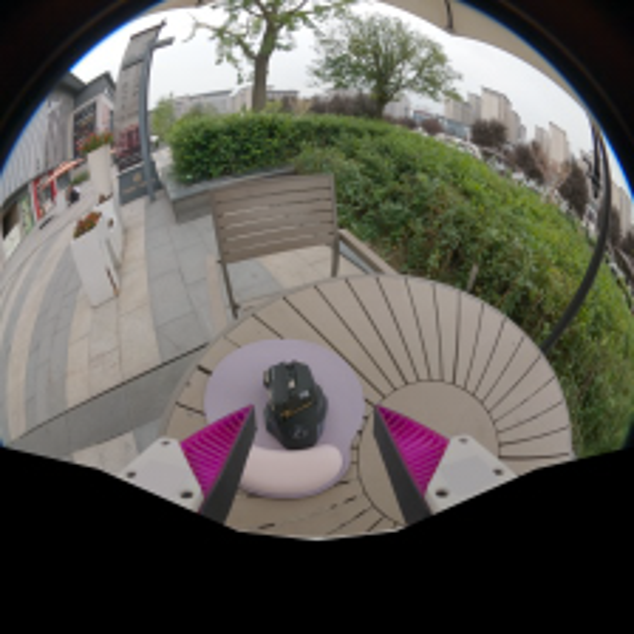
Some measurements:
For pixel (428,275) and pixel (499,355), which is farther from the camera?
Pixel (428,275) is further away.
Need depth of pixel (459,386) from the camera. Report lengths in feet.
Roughly 1.2 ft from the viewpoint.
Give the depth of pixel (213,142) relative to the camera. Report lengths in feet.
7.3 ft, roughly.
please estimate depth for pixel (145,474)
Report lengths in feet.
I'd estimate 0.2 ft.
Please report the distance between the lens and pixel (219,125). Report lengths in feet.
Roughly 7.0 ft from the viewpoint.
